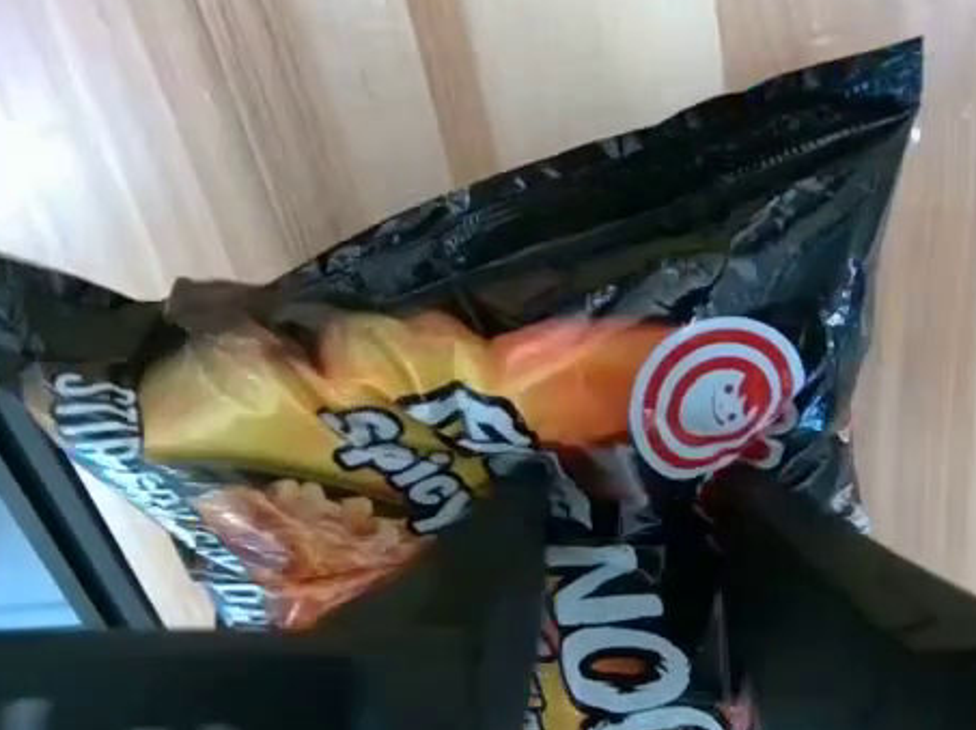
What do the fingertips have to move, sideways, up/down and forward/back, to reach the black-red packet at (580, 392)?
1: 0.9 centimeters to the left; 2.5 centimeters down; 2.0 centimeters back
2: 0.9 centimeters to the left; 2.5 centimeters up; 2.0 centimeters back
2
